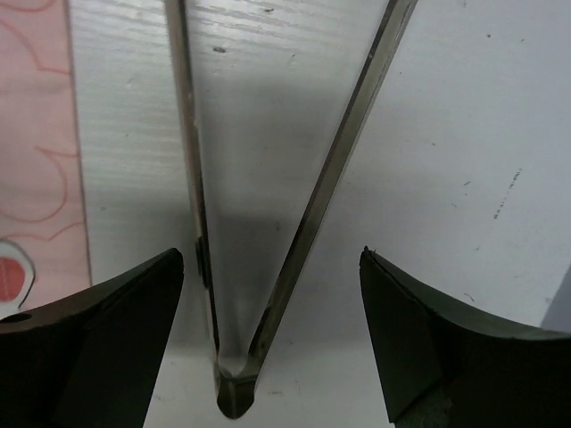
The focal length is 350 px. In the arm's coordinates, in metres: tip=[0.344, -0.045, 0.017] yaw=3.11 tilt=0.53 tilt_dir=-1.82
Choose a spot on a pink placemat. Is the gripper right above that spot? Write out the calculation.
Pink placemat: pixel (45, 259)
Going straight down, the gripper lands at: (269, 248)
Offset right in the image ~ -0.095 m
Offset up in the image ~ 0.000 m
Image right, in the arm's axes = (cos(yaw), sin(yaw)) = (cos(3.11), sin(3.11)) = (-1.000, 0.032)
Image up, in the arm's axes = (-sin(yaw), cos(yaw)) = (-0.032, -1.000)
Move = offset right * image right + offset up * image up = -0.095 * (-1.000, 0.032) + 0.000 * (-0.032, -1.000) = (0.095, -0.003) m
Goal = tip + move = (0.344, -0.045) + (0.095, -0.003) = (0.439, -0.048) m
Distance to move = sqrt(0.095**2 + (-0.003)**2) = 0.095 m
Lined up (within 0.02 m)? 0.095 >= 0.02, so no
